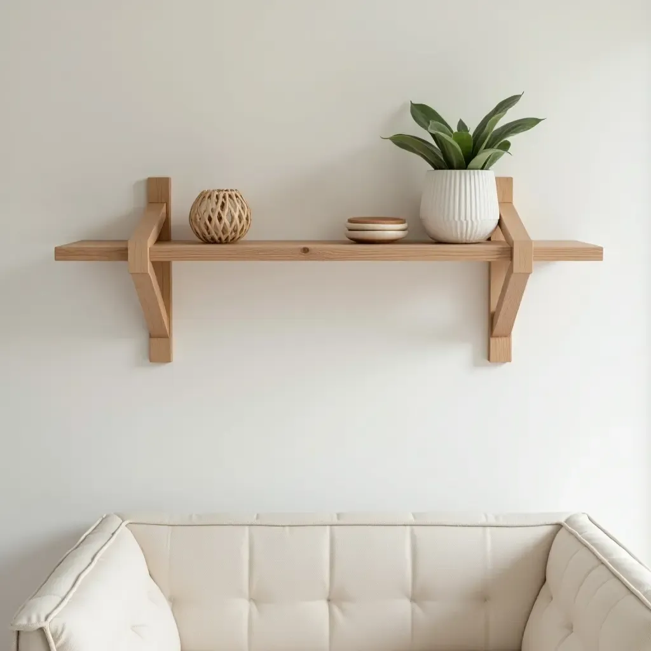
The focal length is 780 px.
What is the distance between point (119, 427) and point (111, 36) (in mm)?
954

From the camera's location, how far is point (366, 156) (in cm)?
190

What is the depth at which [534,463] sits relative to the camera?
1.97m

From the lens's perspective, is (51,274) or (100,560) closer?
(100,560)

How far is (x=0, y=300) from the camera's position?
1.93 metres

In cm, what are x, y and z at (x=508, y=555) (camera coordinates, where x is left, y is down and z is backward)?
(-42, 53, -178)

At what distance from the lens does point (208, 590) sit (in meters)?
1.77

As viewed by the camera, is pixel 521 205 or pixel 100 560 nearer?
pixel 100 560

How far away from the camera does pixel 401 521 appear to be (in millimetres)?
1811

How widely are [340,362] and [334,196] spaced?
0.41 meters

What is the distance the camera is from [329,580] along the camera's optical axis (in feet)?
5.85

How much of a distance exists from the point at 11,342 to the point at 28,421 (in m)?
0.20

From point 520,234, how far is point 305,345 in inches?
23.0

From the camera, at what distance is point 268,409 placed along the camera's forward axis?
6.42 ft

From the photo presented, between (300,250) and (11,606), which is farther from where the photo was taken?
(11,606)

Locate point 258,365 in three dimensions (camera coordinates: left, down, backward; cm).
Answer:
(17, 10, -195)

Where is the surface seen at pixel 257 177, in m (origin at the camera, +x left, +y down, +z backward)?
(0.17, -0.36, -1.91)

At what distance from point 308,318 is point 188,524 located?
0.57 meters

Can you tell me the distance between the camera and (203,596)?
1766 mm

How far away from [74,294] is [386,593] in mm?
1037

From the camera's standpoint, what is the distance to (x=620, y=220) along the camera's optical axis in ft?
6.31
